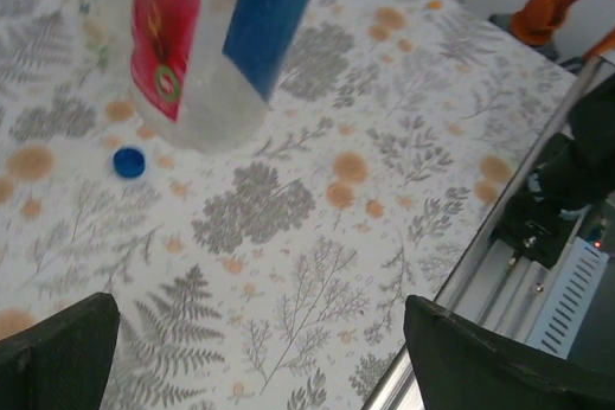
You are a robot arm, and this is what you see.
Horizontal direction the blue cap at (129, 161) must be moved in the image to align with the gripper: right.
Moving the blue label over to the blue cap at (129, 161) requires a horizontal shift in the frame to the left.
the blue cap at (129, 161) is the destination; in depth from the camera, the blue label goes farther
